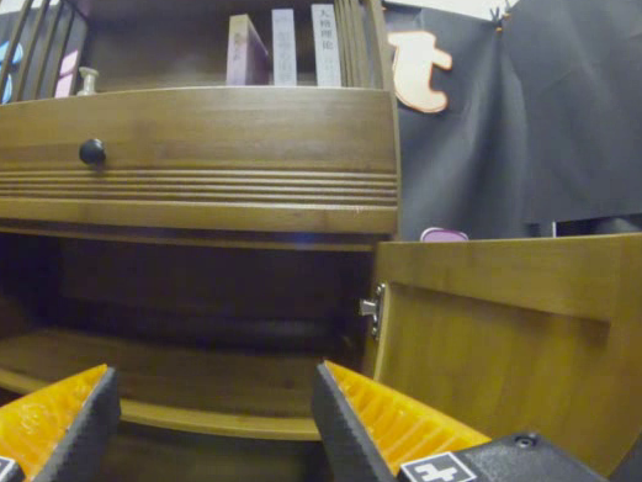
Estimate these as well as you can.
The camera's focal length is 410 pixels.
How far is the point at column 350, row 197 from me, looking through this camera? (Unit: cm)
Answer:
31.9 centimetres
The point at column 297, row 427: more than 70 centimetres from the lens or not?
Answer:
no
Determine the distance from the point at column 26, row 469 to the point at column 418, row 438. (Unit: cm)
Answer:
9.9 centimetres
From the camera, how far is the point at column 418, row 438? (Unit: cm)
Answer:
9.4 centimetres
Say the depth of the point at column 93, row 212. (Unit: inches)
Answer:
11.7 inches
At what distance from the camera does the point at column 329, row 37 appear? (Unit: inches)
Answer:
22.2 inches
